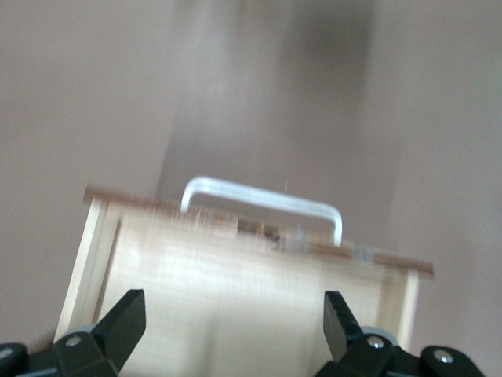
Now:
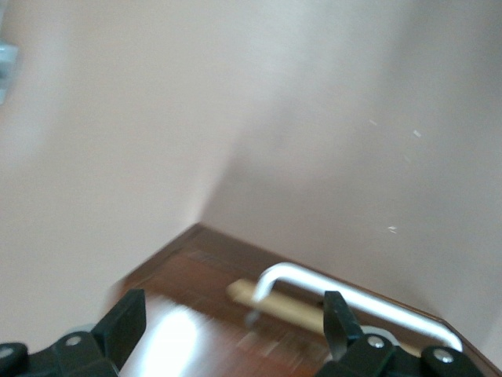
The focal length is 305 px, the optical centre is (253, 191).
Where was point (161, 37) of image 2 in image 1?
[68, 146]
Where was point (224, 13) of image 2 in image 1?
[118, 121]
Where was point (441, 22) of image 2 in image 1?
[286, 106]
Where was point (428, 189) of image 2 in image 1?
[307, 233]
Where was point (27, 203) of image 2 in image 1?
out of view
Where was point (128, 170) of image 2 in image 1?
[49, 263]
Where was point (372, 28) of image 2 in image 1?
[236, 117]
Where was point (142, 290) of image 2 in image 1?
on the gripper
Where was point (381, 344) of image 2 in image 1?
on the gripper
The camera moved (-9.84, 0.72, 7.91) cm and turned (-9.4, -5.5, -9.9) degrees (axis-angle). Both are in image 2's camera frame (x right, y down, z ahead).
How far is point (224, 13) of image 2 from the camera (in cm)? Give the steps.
Same point in image 1: (118, 121)
Lens distortion: small
Corrected for the turn = (118, 121) rotated by (9.4, 5.5, 9.9) degrees = (163, 49)
Parallax in x = 163 − 224 = -61 px
Pixels from centre = 163 − 253 = -90 px
Depth = (focal length × move right − pixels from centre × move ahead) / parallax = (305 × (-9.84) − (-90) × 7.91) / (-61) = (-3001.2 − (-711.9)) / (-61) = -2289.3 / (-61) = 37.5 cm
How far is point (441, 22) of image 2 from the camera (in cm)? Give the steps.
Same point in image 1: (286, 106)
Lens distortion: small
Corrected for the turn = (286, 106) rotated by (9.4, 5.5, 9.9) degrees = (339, 57)
Parallax in x = 339 − 441 = -102 px
Pixels from centre = 339 − 253 = 86 px
Depth = (focal length × move right − pixels from centre × move ahead) / parallax = (305 × (-9.84) − 86 × 7.91) / (-102) = (-3001.2 − 680.26) / (-102) = -3681.46 / (-102) = 36.1 cm
